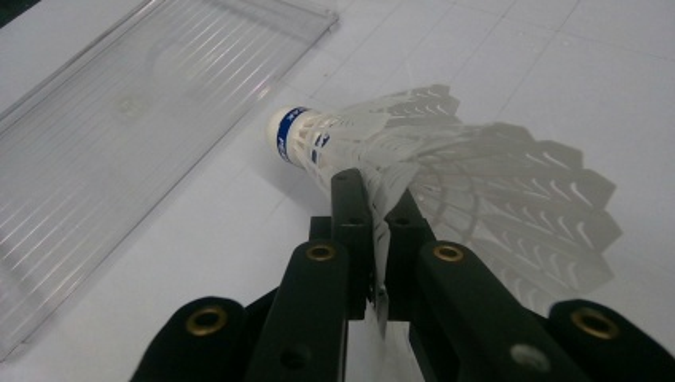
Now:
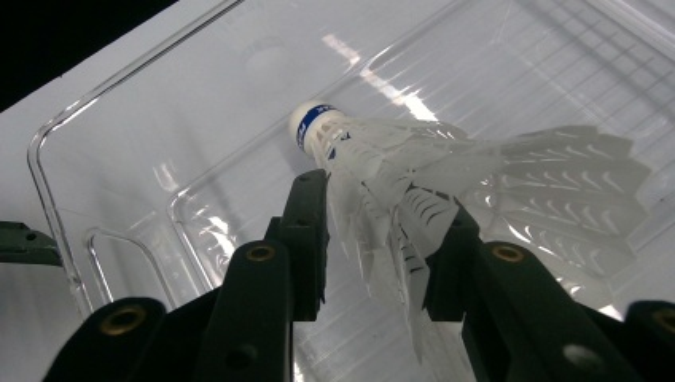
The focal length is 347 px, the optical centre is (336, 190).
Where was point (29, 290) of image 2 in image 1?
out of view
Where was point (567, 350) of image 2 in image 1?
on the gripper
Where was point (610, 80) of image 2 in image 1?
[247, 22]
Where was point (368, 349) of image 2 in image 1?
[67, 243]
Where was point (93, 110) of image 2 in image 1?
out of view
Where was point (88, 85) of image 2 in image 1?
out of view
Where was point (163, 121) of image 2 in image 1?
out of view
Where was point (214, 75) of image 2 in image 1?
out of view
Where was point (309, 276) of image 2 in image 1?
on the gripper
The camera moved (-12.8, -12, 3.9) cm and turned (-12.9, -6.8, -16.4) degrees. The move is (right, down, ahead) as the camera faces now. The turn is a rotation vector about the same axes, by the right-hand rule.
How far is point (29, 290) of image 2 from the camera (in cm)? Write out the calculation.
In image 1: out of view, so can't triangulate
Estimated depth ≈ 19.1 cm
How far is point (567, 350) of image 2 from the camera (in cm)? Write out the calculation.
In image 1: it moves with the camera, so can't triangulate
Estimated depth ≈ 4.8 cm
